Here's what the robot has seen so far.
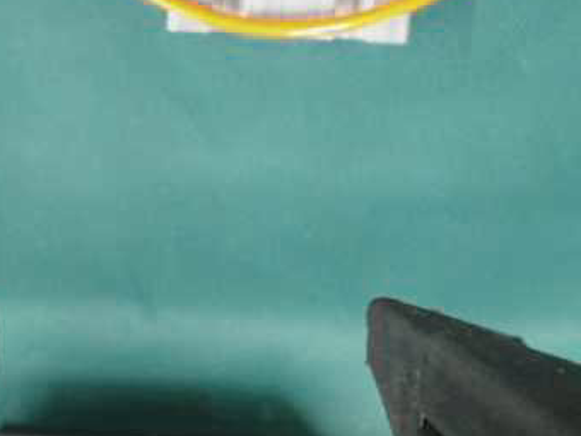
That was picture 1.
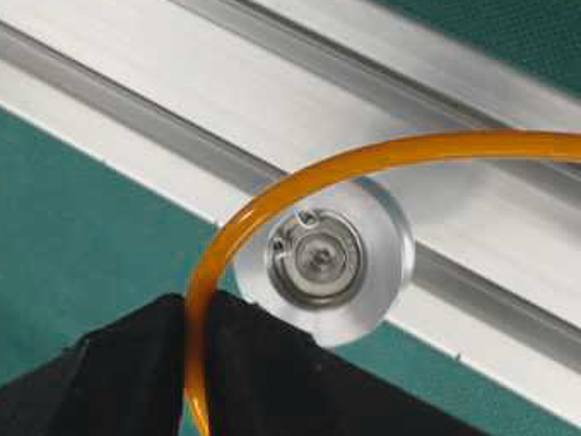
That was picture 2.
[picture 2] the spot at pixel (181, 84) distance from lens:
232 mm.
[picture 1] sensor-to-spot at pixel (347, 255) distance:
371 mm.
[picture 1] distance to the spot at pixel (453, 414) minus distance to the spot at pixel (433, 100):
-232 mm.
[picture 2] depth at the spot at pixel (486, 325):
225 mm.
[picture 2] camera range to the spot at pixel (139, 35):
233 mm.
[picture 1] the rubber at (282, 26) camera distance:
304 mm.
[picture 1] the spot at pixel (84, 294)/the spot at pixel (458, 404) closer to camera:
The spot at pixel (458, 404).
